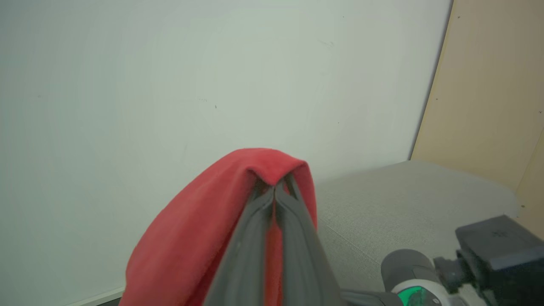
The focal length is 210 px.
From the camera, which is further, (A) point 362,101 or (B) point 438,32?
(B) point 438,32

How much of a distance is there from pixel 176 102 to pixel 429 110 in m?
1.32

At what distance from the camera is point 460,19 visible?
971 millimetres

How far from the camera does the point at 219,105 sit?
0.58 meters

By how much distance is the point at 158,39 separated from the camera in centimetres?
45.4

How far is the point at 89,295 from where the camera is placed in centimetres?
52.0

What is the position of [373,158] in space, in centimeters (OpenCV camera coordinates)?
(57.7, -2.0, 116.2)

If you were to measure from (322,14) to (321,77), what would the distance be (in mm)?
202

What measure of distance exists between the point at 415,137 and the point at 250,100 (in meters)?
1.27

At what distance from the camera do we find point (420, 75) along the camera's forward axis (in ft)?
3.85

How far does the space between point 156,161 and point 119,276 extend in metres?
0.35

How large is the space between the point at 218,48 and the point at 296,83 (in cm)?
28.7

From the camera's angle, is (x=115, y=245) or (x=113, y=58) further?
(x=115, y=245)

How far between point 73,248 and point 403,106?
5.055ft

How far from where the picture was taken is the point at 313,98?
0.77m

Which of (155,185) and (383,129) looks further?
(383,129)

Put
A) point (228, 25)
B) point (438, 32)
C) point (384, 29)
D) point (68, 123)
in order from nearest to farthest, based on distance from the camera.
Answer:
1. point (68, 123)
2. point (228, 25)
3. point (384, 29)
4. point (438, 32)

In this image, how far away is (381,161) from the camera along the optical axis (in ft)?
4.01

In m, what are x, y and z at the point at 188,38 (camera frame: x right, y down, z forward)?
(-0.204, -0.301, 0.486)

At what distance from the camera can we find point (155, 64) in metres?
0.47

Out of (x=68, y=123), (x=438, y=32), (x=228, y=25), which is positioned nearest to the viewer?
(x=68, y=123)

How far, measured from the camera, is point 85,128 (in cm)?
42.7

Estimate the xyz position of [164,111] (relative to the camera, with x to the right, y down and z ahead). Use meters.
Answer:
(-0.270, -0.128, 0.507)
